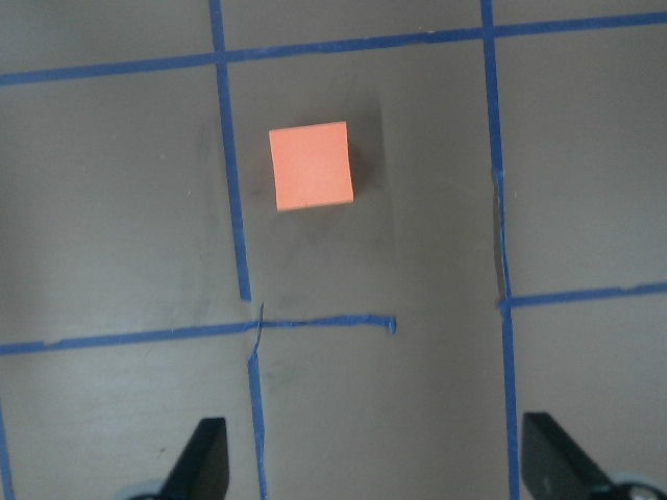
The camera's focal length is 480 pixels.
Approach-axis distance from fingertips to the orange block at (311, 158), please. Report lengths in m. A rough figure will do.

0.23 m

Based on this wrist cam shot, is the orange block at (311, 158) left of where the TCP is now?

yes

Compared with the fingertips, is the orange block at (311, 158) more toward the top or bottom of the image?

top

